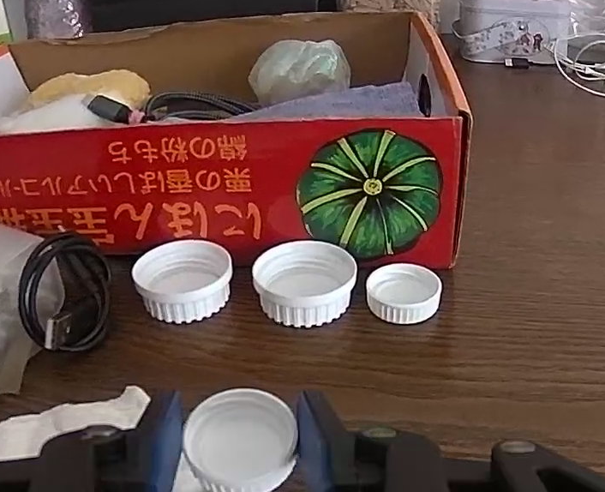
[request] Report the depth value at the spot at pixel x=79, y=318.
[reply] From where the picture was taken, the spot at pixel x=79, y=318 is about 24.0 centimeters away.
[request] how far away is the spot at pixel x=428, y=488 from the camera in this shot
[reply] The camera is separated from the spot at pixel x=428, y=488 by 8.0 centimeters.
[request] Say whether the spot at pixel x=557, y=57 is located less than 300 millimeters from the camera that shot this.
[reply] Nope
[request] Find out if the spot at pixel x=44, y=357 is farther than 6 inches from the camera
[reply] Yep
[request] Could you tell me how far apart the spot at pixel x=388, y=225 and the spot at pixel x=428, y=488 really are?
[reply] Measured point to point, the spot at pixel x=388, y=225 and the spot at pixel x=428, y=488 are 18.9 centimeters apart.
